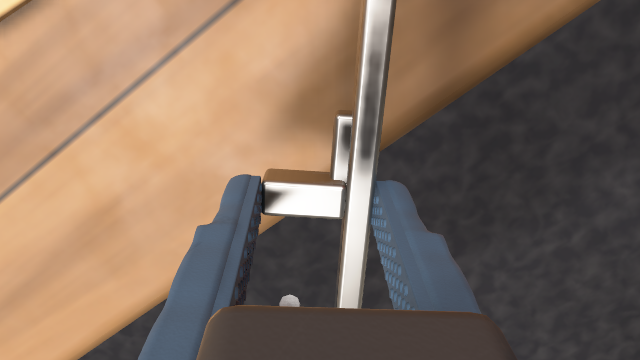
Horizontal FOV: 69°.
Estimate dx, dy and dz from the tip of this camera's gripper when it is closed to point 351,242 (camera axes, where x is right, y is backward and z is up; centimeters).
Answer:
(1.2, -0.1, -1.6)

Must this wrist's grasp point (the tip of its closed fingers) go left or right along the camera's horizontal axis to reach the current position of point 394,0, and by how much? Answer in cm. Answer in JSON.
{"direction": "right", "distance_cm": 2.3}

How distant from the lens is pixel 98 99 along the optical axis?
0.681 ft

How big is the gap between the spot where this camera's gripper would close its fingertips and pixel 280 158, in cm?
5.6

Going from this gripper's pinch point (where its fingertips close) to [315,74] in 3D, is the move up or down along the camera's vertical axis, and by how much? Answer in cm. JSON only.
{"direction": "up", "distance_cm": 5.3}

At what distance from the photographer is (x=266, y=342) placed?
0.145 ft

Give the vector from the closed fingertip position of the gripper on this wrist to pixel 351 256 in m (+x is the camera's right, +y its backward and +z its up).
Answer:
(0.013, -0.004, -0.021)

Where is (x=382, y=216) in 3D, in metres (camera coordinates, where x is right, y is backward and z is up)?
(0.020, -0.149, -0.012)

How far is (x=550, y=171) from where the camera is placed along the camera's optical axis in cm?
102.3

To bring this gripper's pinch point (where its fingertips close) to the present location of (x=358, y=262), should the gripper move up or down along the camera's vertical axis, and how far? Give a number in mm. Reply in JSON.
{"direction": "down", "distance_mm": 24}

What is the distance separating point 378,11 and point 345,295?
103 mm

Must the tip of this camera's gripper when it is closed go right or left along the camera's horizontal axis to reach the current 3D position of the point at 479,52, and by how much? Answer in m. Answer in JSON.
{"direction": "right", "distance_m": 0.070}

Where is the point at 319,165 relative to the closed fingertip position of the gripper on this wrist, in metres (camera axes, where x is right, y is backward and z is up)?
(0.001, -0.052, 0.014)

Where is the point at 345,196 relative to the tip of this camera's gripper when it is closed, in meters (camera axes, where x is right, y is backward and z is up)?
(0.010, 0.004, 0.001)

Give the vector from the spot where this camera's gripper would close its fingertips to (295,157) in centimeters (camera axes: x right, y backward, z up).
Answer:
(-1.1, -5.1, 1.7)

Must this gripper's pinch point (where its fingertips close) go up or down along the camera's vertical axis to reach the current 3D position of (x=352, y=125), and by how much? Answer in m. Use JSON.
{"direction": "up", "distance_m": 0.025}

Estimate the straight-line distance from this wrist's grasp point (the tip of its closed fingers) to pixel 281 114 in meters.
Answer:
0.058

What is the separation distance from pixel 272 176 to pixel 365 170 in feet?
0.108

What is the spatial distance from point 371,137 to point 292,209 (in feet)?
0.124

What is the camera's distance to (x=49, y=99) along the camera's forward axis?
20.7cm
